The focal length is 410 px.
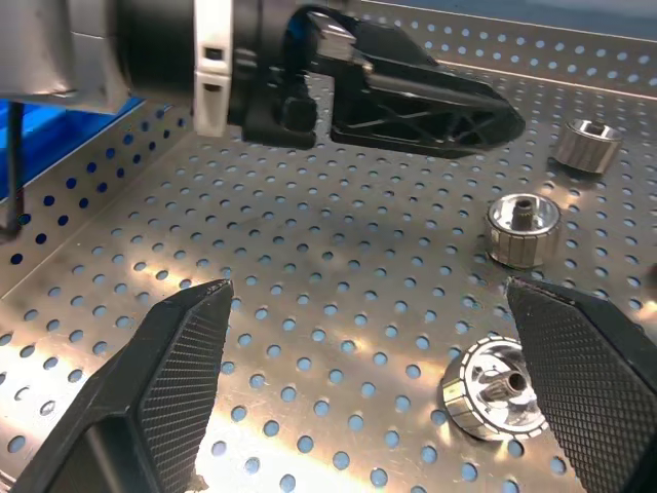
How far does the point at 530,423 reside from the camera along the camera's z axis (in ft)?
0.493

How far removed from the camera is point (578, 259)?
229 millimetres

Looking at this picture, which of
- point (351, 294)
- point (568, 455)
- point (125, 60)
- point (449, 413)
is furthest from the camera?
point (351, 294)

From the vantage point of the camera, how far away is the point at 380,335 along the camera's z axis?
19.9 cm

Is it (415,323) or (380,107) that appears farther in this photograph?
(415,323)

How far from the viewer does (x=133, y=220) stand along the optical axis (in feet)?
0.832

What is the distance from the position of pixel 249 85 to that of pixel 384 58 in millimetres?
48

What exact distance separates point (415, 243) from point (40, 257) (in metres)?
0.214

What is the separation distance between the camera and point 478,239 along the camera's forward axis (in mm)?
241

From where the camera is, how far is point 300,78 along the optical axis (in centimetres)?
14.5

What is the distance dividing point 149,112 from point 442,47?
0.893 feet

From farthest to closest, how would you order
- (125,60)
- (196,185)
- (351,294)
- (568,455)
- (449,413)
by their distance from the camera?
(196,185) → (351,294) → (449,413) → (125,60) → (568,455)

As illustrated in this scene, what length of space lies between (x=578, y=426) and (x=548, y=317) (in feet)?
0.069

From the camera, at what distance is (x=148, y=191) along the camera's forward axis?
272mm

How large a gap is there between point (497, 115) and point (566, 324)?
10.2 centimetres

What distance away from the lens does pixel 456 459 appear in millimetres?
162

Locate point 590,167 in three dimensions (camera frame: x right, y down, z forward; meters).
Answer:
(0.181, -0.052, 0.270)

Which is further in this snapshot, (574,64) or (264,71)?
(574,64)

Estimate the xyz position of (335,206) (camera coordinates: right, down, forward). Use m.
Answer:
(0.009, -0.025, 0.261)

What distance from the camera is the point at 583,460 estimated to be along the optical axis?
72 mm

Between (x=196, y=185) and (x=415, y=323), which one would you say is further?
(x=196, y=185)

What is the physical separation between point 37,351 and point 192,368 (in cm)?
16.6

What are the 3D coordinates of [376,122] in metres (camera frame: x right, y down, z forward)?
(0.021, -0.046, 0.151)
